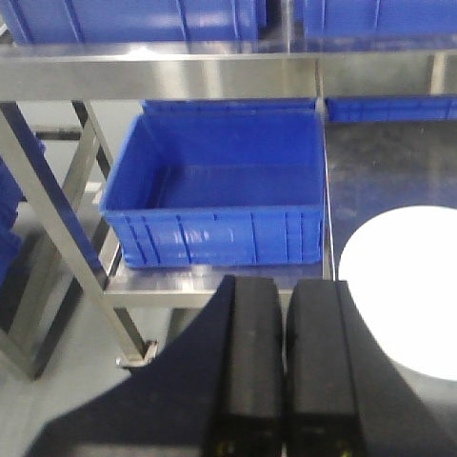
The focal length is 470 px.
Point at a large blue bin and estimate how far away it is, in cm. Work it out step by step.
Location: (35, 21)
Edge pixels: (6, 21), (263, 21)
Span in pixels = 263 - 6 = 257 px
True span: about 30.9 cm
Distance from the camera = focal length * true span / span in pixels = 470 * 30.9 / 257 = 56.5 cm
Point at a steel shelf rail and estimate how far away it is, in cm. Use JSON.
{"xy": [280, 69], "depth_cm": 56.0}
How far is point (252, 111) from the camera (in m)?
1.082
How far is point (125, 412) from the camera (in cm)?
6.4
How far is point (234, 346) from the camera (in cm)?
9.1
